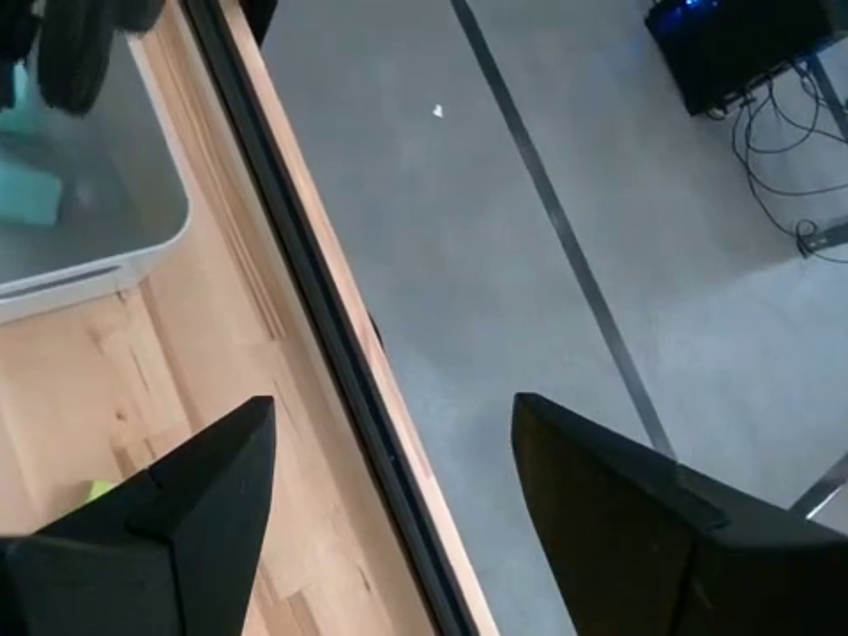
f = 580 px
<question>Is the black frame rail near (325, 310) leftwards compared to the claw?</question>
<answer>Yep.</answer>
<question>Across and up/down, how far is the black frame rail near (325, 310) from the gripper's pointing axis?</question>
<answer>Go 2.5 centimeters to the left and 7.2 centimeters down.</answer>
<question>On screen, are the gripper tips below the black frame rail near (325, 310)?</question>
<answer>Yep.</answer>
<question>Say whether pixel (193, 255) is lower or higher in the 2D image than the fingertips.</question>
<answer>In the 2D image, pixel (193, 255) appears higher than the fingertips.</answer>
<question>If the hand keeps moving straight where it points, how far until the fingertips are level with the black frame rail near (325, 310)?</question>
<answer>26.2 centimeters or so.</answer>
